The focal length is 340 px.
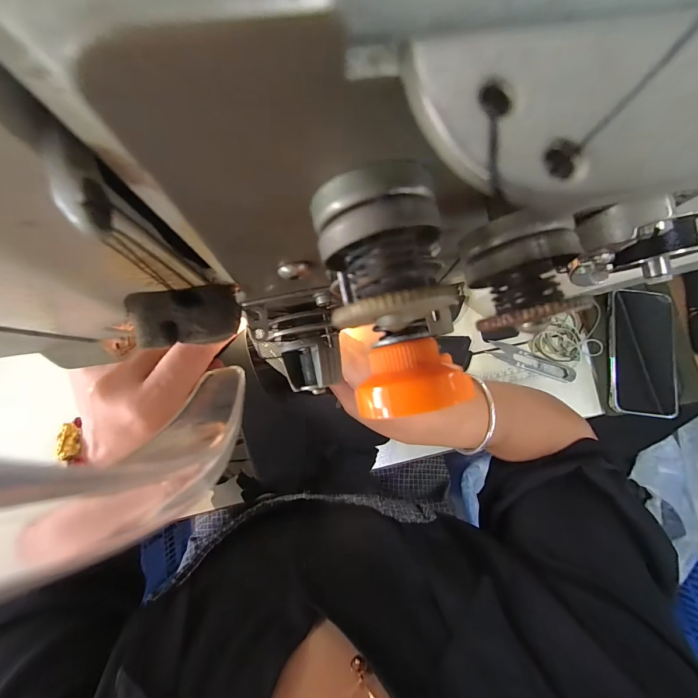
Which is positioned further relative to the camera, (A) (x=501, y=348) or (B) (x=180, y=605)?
(A) (x=501, y=348)

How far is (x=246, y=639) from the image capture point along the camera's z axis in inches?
9.00

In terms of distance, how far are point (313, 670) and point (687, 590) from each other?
0.863 meters

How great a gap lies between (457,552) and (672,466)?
614mm

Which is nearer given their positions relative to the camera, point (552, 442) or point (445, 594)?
point (445, 594)

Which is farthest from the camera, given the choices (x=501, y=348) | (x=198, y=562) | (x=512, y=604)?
(x=501, y=348)

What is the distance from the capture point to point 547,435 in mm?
303

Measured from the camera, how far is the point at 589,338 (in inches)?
17.90

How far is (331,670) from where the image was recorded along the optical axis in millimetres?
203

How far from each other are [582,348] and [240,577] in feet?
1.564

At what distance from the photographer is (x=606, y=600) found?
0.209 metres

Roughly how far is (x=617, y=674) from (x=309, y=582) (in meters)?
0.186

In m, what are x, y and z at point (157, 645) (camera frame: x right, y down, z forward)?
(-0.126, 0.194, 0.222)

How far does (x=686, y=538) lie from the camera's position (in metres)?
0.604

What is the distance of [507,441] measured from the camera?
0.906ft

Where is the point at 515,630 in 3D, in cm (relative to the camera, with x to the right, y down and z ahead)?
(10.1, 17.0, 20.5)

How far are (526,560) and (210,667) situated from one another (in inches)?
8.70

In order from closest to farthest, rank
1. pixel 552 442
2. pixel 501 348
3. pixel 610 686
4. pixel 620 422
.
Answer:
pixel 610 686 < pixel 552 442 < pixel 501 348 < pixel 620 422

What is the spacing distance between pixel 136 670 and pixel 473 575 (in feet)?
0.731

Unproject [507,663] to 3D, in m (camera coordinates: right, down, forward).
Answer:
(0.090, 0.178, 0.192)

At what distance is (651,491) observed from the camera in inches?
25.43

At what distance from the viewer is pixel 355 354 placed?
206 mm

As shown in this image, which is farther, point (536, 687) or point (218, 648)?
point (218, 648)
